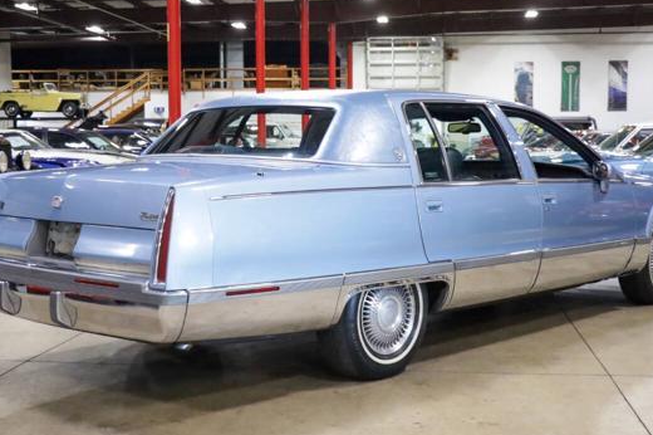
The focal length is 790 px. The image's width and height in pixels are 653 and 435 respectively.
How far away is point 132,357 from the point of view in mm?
4920

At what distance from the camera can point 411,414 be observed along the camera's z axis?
3852 mm

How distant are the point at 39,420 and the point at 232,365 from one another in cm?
121

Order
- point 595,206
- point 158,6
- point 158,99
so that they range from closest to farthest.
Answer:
point 595,206, point 158,6, point 158,99

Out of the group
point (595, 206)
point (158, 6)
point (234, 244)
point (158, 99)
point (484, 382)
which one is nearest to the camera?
point (234, 244)

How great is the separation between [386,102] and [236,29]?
28751 mm

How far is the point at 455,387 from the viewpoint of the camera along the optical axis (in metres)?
4.27

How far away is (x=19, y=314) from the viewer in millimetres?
3857

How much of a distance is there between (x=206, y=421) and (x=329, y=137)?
1.58 meters

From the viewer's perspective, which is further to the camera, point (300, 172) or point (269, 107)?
point (269, 107)

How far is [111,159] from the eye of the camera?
1262cm

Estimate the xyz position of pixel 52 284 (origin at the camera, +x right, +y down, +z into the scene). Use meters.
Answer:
(-1.27, 0.31, 3.65)

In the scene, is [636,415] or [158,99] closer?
[636,415]

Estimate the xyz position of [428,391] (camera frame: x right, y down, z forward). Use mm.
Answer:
(543, 923, 4202)

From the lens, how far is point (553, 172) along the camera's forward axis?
223 inches

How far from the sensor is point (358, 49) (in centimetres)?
3193

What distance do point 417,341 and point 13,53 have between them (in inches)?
1653

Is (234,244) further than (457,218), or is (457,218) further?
(457,218)

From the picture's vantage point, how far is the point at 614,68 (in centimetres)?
3088

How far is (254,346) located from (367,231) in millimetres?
1525

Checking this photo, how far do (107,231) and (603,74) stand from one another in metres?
30.3

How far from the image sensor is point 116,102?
111 ft

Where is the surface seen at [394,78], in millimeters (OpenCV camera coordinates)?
(2506, -5082, 28837)
